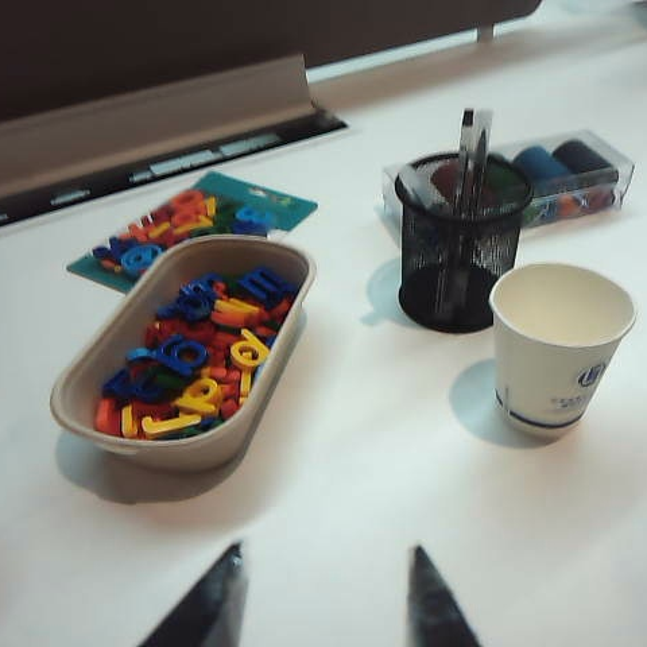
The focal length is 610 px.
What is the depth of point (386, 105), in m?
0.734
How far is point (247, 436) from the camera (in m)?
0.369
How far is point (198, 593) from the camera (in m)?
0.083
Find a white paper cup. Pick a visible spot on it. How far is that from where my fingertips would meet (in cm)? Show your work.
Where the fingertips would meet: pixel (324, 570), depth ≈ 9.5 cm
White paper cup: pixel (558, 347), depth ≈ 30.0 cm
Ahead = object depth − fingertip depth = 30.0 − 9.5 = 20.5 cm
Right of the fingertips ≈ 9.5 cm
Down from the fingertips ≈ -2.7 cm
Straight-line distance = √(ahead² + right² + down²) = √(20.5² + 9.5² + (-2.7)²) = 22.8 cm
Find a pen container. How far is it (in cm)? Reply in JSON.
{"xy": [460, 243], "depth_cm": 38.4}
